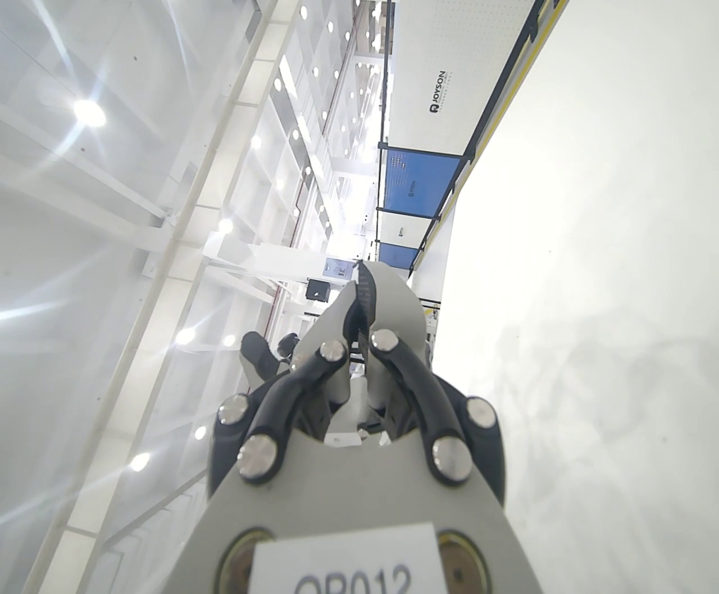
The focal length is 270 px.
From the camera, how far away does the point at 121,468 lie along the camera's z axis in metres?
4.608

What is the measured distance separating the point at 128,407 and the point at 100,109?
5.495 metres

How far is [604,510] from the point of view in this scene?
0.453 feet

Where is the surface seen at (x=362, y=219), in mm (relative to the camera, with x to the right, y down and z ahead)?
(27, -2133, 8439)

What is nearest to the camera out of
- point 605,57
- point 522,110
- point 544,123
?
point 605,57

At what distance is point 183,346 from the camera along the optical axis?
5.877 m

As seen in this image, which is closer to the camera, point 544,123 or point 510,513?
point 510,513

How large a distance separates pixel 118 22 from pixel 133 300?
5.069 m

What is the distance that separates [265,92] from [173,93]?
2079 millimetres

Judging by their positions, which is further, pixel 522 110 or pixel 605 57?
pixel 522 110

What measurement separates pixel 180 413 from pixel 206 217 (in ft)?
15.545

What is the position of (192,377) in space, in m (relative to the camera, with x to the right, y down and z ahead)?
(-4.228, 2.348, 6.208)

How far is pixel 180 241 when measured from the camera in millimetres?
5663

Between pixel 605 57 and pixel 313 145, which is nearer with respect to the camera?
pixel 605 57

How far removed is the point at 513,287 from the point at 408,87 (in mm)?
2589

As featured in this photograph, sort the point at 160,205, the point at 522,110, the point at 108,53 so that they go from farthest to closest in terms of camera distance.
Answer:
the point at 160,205 → the point at 108,53 → the point at 522,110

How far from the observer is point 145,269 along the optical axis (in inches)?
211.80

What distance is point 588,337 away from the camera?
0.570 ft

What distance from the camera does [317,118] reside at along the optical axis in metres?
7.923

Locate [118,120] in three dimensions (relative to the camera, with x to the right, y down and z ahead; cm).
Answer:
(-452.9, -301.6, 460.0)

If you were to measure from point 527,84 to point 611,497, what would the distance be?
46.2cm

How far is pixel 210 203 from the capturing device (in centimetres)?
587.4

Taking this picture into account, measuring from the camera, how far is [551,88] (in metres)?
0.287
